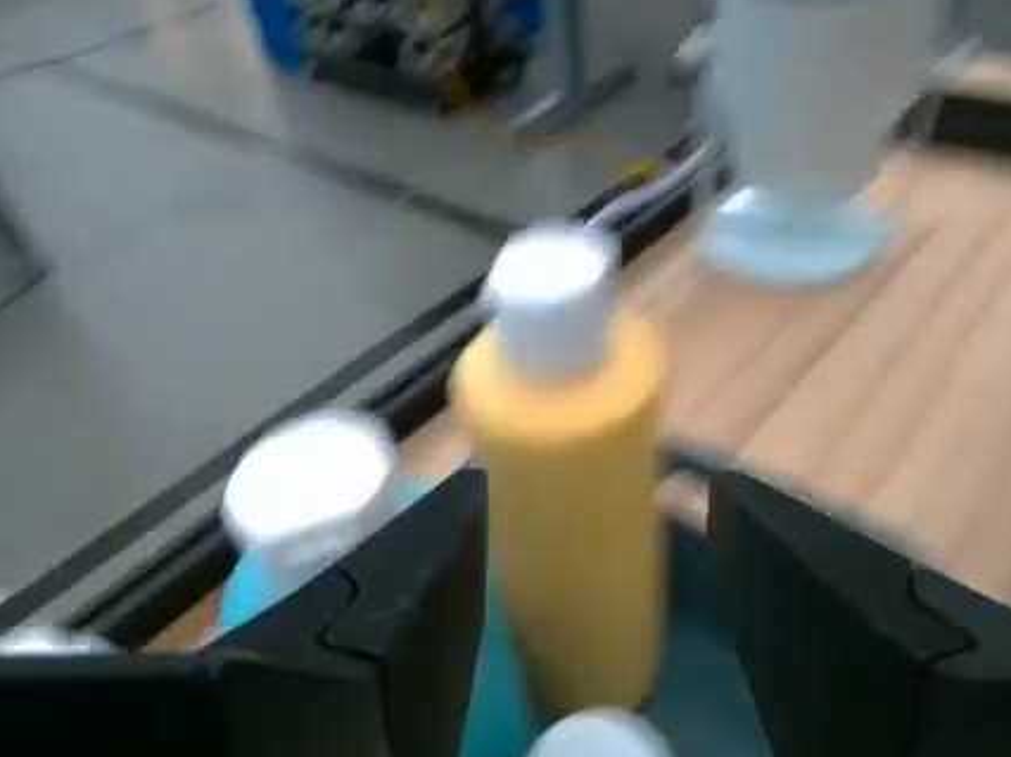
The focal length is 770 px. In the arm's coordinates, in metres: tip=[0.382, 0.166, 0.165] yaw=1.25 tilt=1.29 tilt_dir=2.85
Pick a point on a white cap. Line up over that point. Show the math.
White cap: at (551, 285)
Where the gripper would land: (612, 732)
Offset right in the image ≈ -0.006 m
Offset up in the image ≈ 0.060 m
Image right, in the arm's axes = (cos(yaw), sin(yaw)) = (cos(1.25), sin(1.25)) = (0.315, 0.949)
Image up, in the arm's axes = (-sin(yaw), cos(yaw)) = (-0.949, 0.315)
Move = offset right × image right + offset up × image up = -0.006 × (0.315, 0.949) + 0.060 × (-0.949, 0.315) = (-0.059, 0.013) m
Target = tip + move = (0.382, 0.166) + (-0.059, 0.013) = (0.323, 0.179) m
Distance to move = √((-0.059)² + 0.013²) = 0.060 m
Already lined up (within 0.02 m)? 0.060 ≥ 0.02, so no
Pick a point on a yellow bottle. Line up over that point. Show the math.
Yellow bottle: at (561, 371)
Where the gripper would land: (612, 732)
Offset right in the image ≈ -0.005 m
Offset up in the image ≈ 0.057 m
Image right, in the arm's axes = (cos(yaw), sin(yaw)) = (cos(1.25), sin(1.25)) = (0.315, 0.949)
Image up, in the arm's axes = (-sin(yaw), cos(yaw)) = (-0.949, 0.315)
Move = offset right × image right + offset up × image up = -0.005 × (0.315, 0.949) + 0.057 × (-0.949, 0.315) = (-0.056, 0.013) m
Target = tip + move = (0.382, 0.166) + (-0.056, 0.013) = (0.326, 0.179) m
Distance to move = √((-0.056)² + 0.013²) = 0.057 m
Already lined up (within 0.02 m)? 0.057 ≥ 0.02, so no
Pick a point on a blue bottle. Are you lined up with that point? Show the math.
Blue bottle: at (319, 487)
Where the gripper would land: (612, 732)
Offset right in the image ≈ -0.045 m
Offset up in the image ≈ 0.012 m
Image right, in the arm's axes = (cos(yaw), sin(yaw)) = (cos(1.25), sin(1.25)) = (0.315, 0.949)
Image up, in the arm's axes = (-sin(yaw), cos(yaw)) = (-0.949, 0.315)
Move = offset right × image right + offset up × image up = -0.045 × (0.315, 0.949) + 0.012 × (-0.949, 0.315) = (-0.026, -0.039) m
Target = tip + move = (0.382, 0.166) + (-0.026, -0.039) = (0.356, 0.127) m
Distance to move = √((-0.026)² + (-0.039)²) = 0.047 m
Lined up (within 0.02 m)? 0.047 ≥ 0.02, so no
